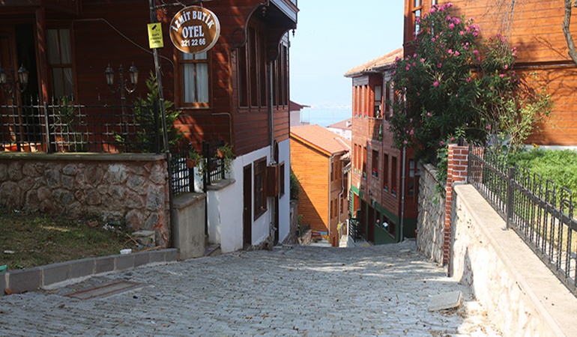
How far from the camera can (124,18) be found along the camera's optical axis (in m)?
11.6

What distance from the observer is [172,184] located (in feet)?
28.9

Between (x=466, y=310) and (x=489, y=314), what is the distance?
385 mm

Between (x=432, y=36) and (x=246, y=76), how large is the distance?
5.00 metres

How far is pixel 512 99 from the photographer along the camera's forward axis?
12.5 m

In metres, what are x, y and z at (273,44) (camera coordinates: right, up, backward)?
(-0.43, 3.62, -14.77)

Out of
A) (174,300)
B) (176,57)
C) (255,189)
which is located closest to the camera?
(174,300)

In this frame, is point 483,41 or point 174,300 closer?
point 174,300

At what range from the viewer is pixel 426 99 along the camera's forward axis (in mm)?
12766

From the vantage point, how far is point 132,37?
1162cm

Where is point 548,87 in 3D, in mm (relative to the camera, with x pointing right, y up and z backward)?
(6538, 2047, -12742)

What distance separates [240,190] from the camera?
39.8 ft

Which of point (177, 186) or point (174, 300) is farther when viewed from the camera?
point (177, 186)

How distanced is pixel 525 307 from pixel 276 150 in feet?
42.0

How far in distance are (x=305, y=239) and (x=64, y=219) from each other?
2573cm

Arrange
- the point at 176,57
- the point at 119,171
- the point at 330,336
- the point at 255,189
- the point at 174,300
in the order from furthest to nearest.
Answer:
the point at 255,189 → the point at 176,57 → the point at 119,171 → the point at 174,300 → the point at 330,336

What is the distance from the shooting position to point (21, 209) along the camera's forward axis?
29.0 feet

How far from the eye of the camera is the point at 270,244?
15.4 metres

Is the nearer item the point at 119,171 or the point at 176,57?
the point at 119,171

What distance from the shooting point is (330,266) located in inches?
435

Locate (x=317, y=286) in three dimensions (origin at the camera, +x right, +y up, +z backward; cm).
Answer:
(46, -189, -810)

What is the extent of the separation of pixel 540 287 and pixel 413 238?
17619 millimetres

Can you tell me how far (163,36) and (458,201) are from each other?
7277 millimetres
